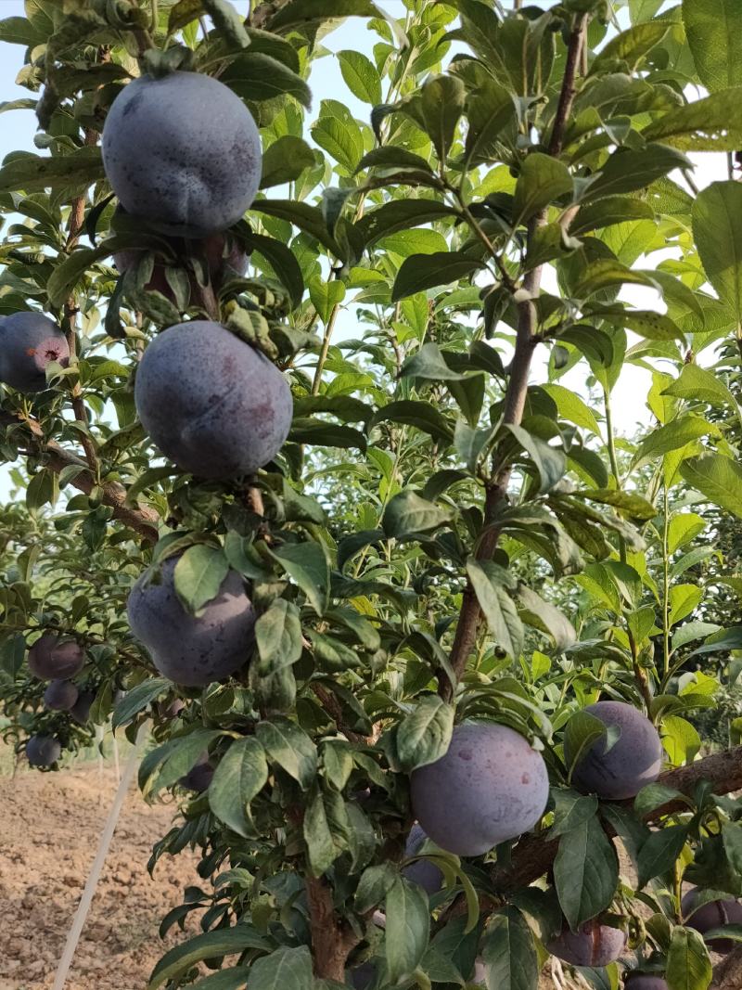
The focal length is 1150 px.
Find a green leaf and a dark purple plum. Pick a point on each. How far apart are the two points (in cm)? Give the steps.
Green leaf: pixel (584, 872), depth ≈ 54.9 cm
Dark purple plum: pixel (182, 153), depth ≈ 43.6 cm
Difference in the image plane ≈ 35.5 cm
Depth difference = 54.9 − 43.6 = 11.3 cm
Distance = √(difference in the image plane² + depth difference²) = √(35.5² + 11.3²) = 37.3 cm
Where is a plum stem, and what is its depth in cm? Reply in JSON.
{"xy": [518, 375], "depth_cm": 49.9}
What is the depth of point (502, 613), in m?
0.467
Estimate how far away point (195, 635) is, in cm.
46.8
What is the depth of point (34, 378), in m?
0.679
